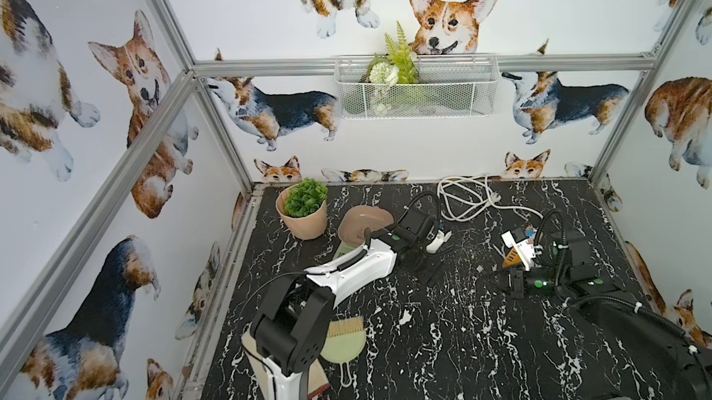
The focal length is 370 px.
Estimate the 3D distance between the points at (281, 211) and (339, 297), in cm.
55.7
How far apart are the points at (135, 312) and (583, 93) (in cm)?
121.2
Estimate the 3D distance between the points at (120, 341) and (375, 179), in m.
0.803
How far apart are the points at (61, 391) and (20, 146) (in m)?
0.381
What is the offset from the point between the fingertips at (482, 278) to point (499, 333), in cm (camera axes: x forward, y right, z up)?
8.7, 5.9, -15.1
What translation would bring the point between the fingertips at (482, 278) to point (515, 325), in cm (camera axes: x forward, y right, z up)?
10.4, 10.4, -13.7
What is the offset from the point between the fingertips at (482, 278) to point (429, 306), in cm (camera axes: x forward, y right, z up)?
13.8, -11.1, -9.7
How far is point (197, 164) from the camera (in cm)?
95.4
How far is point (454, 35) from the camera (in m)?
0.915
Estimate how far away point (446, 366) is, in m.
0.859
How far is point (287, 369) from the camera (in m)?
0.506
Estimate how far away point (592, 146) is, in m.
1.179
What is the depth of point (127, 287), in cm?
71.8
